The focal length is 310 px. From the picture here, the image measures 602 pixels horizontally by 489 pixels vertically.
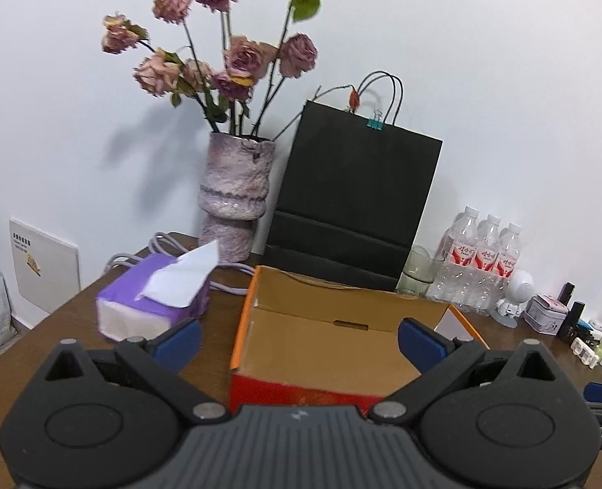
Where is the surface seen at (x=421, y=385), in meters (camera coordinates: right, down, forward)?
(0.031, 0.036, 0.068)

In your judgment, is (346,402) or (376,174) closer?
(346,402)

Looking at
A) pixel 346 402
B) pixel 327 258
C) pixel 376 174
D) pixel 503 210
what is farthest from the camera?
pixel 503 210

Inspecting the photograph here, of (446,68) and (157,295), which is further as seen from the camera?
(446,68)

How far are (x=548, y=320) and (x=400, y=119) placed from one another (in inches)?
24.42

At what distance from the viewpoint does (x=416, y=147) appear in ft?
1.58

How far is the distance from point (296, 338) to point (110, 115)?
2.232 ft

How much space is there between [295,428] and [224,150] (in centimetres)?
50.4

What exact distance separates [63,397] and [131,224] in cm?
75.3

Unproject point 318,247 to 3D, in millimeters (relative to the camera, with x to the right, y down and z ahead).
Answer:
(31, 5, 548)

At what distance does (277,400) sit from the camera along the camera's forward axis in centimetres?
24.0

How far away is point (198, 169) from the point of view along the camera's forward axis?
2.110 feet

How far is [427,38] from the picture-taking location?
50.3 cm

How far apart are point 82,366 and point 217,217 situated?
1.589 ft

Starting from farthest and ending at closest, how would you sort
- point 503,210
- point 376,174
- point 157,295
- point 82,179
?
point 82,179 → point 503,210 → point 376,174 → point 157,295

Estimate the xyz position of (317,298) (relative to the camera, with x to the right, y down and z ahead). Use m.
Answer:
(0.025, 0.081, 0.460)

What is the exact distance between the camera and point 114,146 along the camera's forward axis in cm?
64.1

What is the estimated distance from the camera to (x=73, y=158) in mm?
657

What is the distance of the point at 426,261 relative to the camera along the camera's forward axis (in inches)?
24.69

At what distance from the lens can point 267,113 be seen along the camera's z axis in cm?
58.6

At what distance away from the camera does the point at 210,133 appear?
0.51 meters

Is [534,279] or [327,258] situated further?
[534,279]

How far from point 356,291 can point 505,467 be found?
427 millimetres
